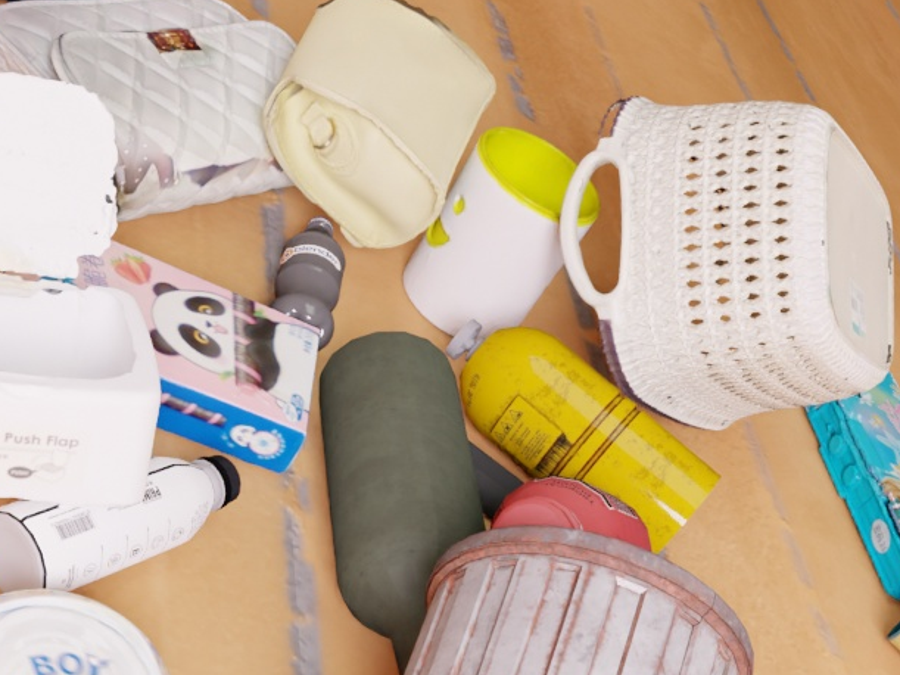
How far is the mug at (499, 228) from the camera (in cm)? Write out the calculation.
Endpoints: (564, 153), (448, 353)
Actual span ≈ 14.1 cm
Apparent span = √((564 - 448)² + (353 - 153)²) = 231 px
Focal length ≈ 1350 px
Distance from the camera = focal length × actual span / apparent span = 1350 × 14.1 / 231 = 82.4 cm
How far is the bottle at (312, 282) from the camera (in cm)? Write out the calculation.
Endpoints: (316, 217), (323, 348)
Actual span ≈ 7.3 cm
Apparent span = √((323 - 316)² + (348 - 217)²) = 131 px
Distance from the camera = focal length × actual span / apparent span = 1350 × 7.3 / 131 = 75.2 cm
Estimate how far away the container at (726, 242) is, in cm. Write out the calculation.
Endpoints: (564, 263), (894, 263)
Actual span ≈ 20.2 cm
Apparent span = 894 - 564 = 330 px
Distance from the camera = focal length × actual span / apparent span = 1350 × 20.2 / 330 = 82.6 cm
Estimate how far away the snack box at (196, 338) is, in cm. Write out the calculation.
Endpoints: (62, 278), (313, 385)
Actual span ≈ 13.2 cm
Apparent span = √((313 - 62)² + (385 - 278)²) = 273 px
Distance from the camera = focal length × actual span / apparent span = 1350 × 13.2 / 273 = 65.3 cm
